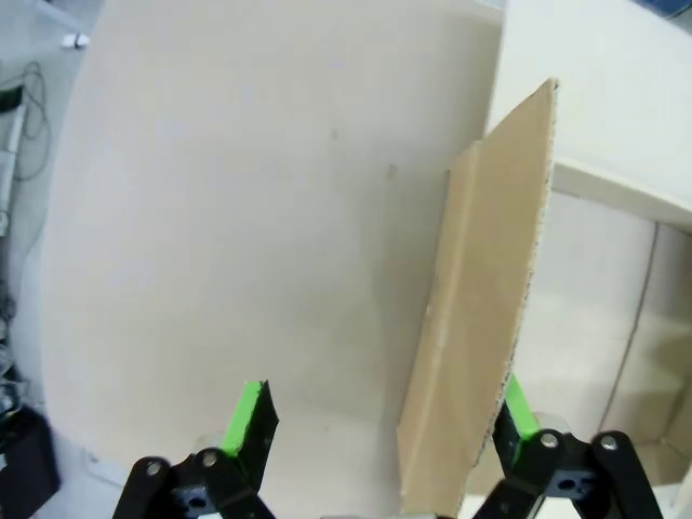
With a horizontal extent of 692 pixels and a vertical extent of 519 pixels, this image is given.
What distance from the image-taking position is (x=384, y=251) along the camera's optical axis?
33.9cm

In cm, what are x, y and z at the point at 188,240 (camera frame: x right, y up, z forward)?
(-14.9, 2.3, 35.1)

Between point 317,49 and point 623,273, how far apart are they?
0.36 metres

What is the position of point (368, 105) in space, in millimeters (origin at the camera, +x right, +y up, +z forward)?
(19, 140, 325)

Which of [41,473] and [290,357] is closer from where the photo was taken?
[290,357]

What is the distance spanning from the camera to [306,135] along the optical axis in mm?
332

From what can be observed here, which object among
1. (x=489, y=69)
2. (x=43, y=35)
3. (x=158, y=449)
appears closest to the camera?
(x=489, y=69)

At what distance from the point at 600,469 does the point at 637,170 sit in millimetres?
229

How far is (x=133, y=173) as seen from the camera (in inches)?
13.69

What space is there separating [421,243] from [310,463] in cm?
24.7

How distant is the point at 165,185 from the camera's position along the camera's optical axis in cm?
34.6

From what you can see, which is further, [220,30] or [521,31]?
[220,30]

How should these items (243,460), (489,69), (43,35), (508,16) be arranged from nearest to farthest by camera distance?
(243,460) → (508,16) → (489,69) → (43,35)

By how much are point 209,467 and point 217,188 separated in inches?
11.57

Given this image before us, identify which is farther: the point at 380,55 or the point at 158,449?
the point at 158,449

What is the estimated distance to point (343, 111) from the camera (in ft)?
1.07

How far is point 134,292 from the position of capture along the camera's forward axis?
36.2 cm

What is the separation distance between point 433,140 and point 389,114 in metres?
0.04

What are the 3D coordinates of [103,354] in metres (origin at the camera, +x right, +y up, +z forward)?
(-0.271, -0.099, 0.374)

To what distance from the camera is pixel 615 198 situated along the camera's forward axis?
0.890ft

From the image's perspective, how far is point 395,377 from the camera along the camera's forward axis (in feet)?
1.16

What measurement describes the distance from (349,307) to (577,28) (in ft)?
0.94

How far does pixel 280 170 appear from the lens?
0.34 meters
